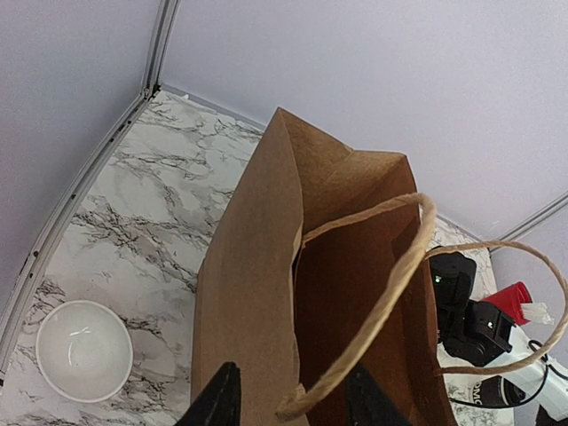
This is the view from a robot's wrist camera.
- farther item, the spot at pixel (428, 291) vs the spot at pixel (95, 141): the spot at pixel (95, 141)
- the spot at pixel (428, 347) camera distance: 195 mm
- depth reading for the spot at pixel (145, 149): 490 mm
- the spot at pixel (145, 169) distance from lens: 470 mm
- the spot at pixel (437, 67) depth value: 507 mm
